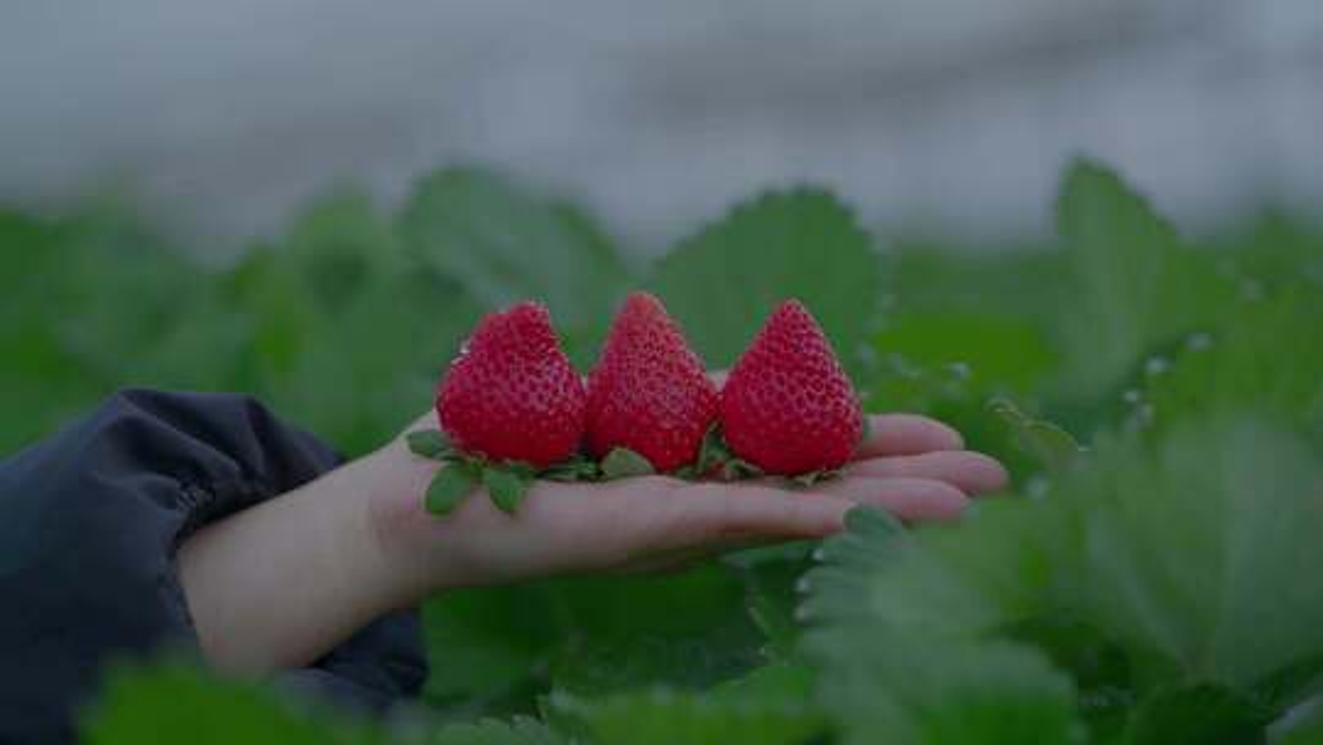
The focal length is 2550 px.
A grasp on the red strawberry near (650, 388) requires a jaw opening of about 1.3 in.
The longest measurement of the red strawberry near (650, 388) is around 1.9 in.
